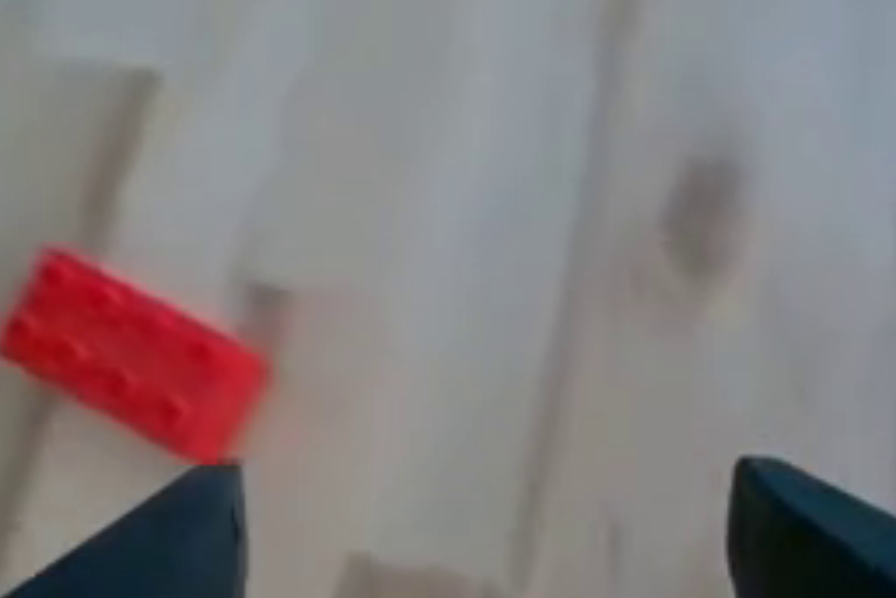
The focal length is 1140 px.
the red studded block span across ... 3.2 centimeters
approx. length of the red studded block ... 6.6 centimeters
